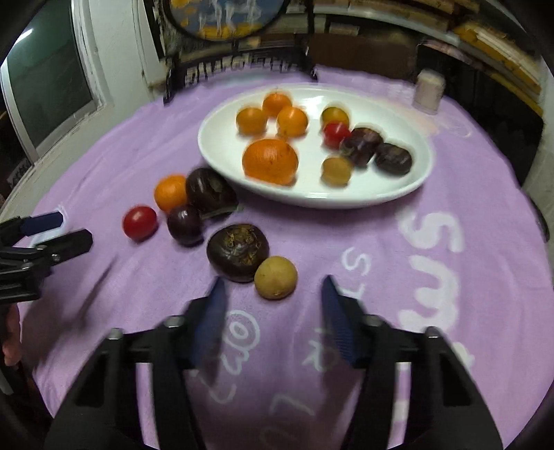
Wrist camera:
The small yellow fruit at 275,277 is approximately 0.026 m in width.
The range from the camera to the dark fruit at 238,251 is 0.128 m.
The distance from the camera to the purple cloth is 0.118 m.
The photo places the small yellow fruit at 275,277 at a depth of 0.117 m.
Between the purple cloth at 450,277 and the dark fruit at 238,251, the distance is 0.159 m.
